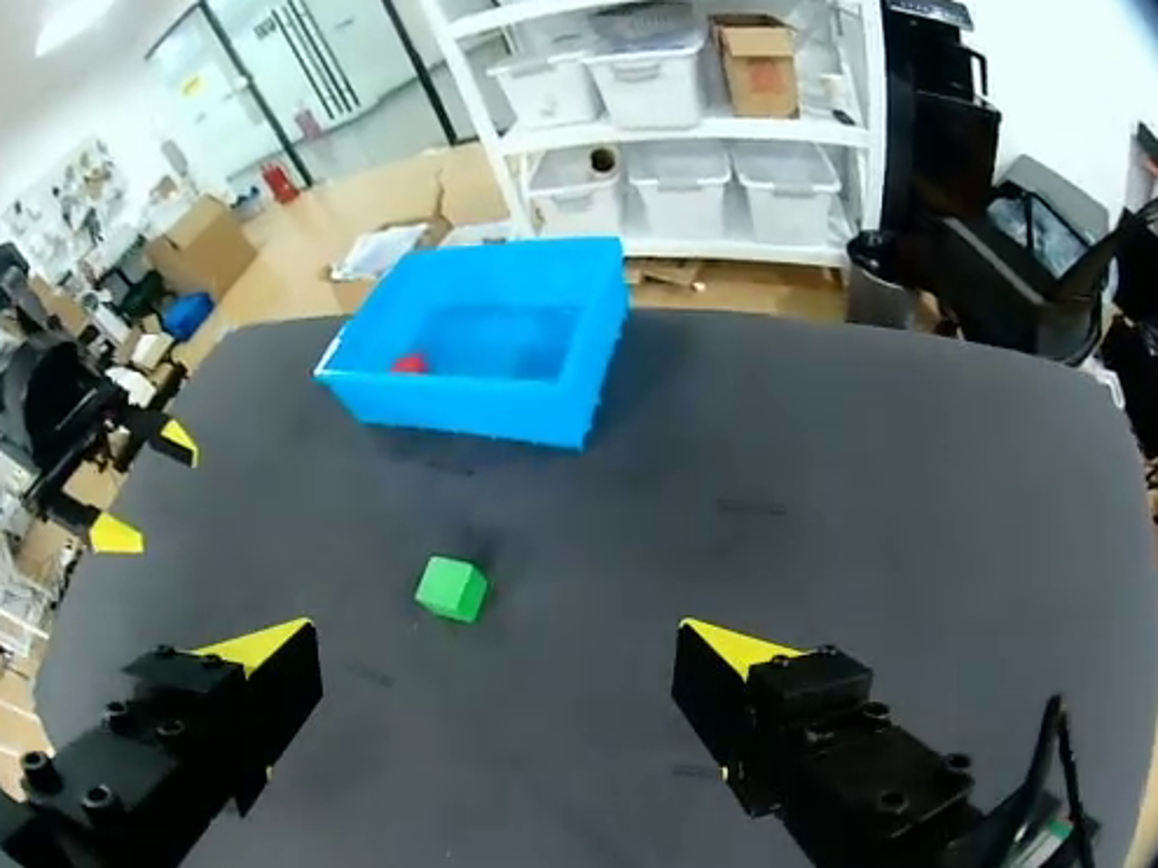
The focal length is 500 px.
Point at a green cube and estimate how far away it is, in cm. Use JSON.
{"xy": [455, 588], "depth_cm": 28.3}
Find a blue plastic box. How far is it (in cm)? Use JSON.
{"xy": [511, 328], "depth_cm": 44.2}
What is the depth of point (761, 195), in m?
1.107
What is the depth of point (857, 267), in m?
0.986
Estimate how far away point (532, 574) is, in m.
0.305
